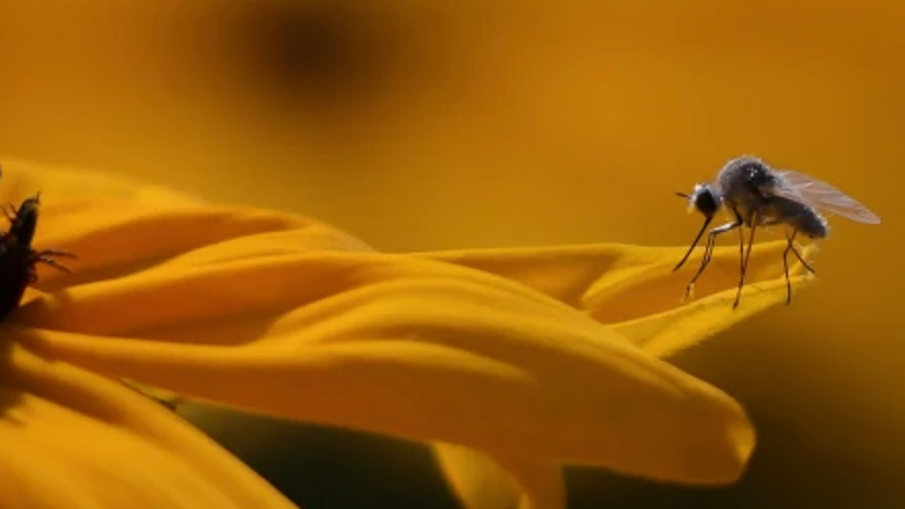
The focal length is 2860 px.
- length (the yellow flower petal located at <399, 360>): 2.3 centimetres
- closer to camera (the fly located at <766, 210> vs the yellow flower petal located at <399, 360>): The yellow flower petal
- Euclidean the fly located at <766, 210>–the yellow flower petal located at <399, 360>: 3.0 centimetres
